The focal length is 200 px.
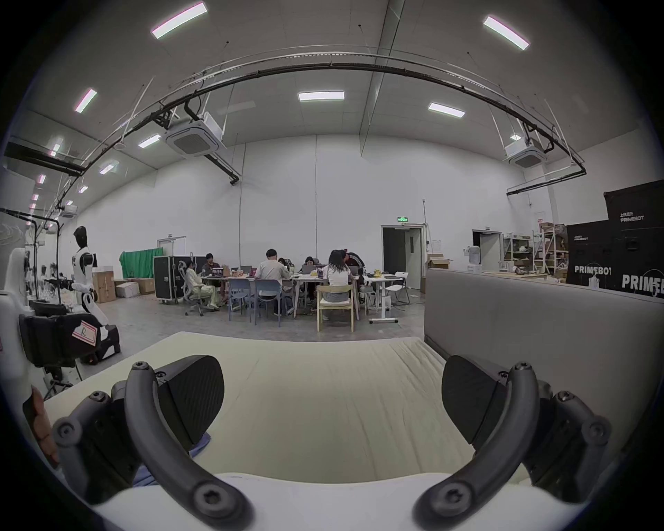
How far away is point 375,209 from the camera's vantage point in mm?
5954

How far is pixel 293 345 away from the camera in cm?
128.6

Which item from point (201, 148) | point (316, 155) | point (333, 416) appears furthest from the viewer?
point (316, 155)

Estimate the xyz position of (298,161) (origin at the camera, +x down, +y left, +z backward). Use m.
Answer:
(-3.429, 1.116, -5.861)

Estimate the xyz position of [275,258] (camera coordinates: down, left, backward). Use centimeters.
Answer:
(-13.2, 100.3, -336.9)

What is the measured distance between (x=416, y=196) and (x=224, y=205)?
649.5 cm

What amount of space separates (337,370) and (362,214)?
552.2 cm

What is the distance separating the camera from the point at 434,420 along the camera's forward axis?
0.51m

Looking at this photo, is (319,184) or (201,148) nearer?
(201,148)

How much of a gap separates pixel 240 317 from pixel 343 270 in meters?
2.21

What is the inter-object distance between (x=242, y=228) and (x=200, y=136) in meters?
3.69

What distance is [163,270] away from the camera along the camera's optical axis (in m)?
3.86

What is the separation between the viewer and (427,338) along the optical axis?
120.6 centimetres

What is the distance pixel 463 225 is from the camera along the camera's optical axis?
19.829ft

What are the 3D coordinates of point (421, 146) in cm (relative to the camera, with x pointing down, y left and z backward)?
(-438.4, -329.6, -590.3)

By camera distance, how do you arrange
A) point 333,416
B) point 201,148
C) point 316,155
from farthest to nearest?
point 316,155 > point 201,148 > point 333,416

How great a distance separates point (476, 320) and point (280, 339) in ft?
7.77

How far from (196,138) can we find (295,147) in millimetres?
4026

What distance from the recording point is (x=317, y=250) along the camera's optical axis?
595.0cm

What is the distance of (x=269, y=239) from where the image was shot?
19.410ft

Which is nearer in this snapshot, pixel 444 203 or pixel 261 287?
pixel 261 287

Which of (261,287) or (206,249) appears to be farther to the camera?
(206,249)

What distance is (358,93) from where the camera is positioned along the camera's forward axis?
3.83m
